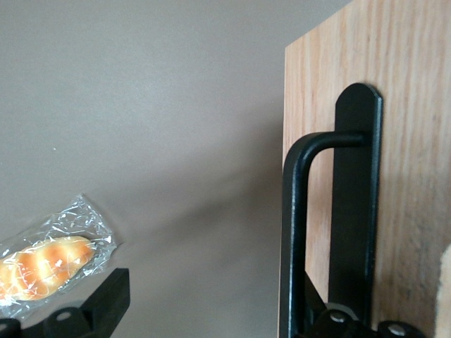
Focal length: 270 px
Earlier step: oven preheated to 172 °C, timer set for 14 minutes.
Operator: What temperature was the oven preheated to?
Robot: The oven was preheated to 172 °C.
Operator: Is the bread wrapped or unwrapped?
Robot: Wrapped in clear plastic
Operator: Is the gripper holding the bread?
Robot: No, it isn't
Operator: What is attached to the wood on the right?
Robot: It is a black handle.
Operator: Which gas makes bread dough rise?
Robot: Carbon dioxide
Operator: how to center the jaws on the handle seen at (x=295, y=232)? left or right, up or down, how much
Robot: 41 mm right and 35 mm up
